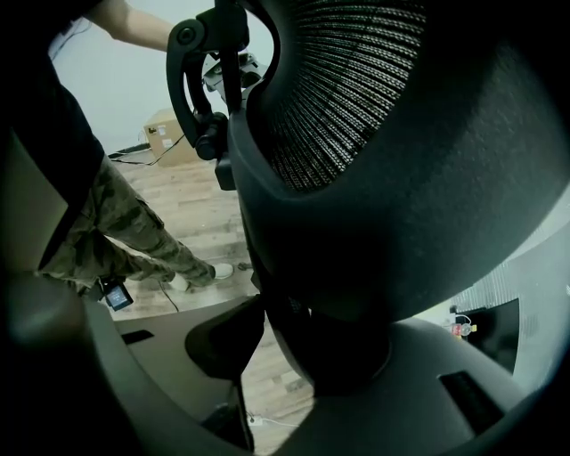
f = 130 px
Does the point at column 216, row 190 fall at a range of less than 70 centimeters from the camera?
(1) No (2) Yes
1
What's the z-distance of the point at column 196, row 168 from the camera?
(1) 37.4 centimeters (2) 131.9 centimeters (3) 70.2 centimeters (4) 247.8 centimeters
2
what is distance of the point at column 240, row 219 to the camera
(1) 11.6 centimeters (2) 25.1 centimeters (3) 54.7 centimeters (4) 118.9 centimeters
4
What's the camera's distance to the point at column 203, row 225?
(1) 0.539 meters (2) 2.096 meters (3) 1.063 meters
3
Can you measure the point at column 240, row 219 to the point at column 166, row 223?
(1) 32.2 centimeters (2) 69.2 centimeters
2
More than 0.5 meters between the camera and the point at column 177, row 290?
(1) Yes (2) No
1
